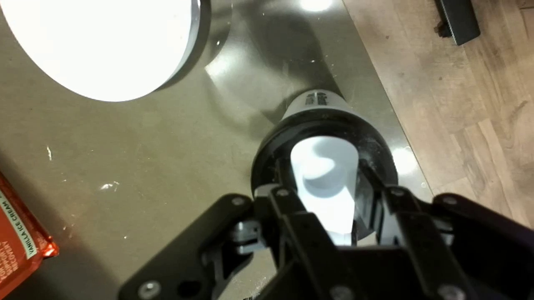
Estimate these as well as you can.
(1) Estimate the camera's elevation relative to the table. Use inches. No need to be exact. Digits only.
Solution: 13
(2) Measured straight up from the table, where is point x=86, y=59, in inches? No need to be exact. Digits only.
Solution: 3
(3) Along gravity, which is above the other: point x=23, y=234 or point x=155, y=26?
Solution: point x=155, y=26
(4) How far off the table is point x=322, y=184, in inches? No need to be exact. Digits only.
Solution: 7
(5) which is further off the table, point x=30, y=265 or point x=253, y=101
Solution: point x=30, y=265
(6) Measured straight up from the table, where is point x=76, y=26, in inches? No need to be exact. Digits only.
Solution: 3
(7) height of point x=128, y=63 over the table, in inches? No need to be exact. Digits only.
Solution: 3
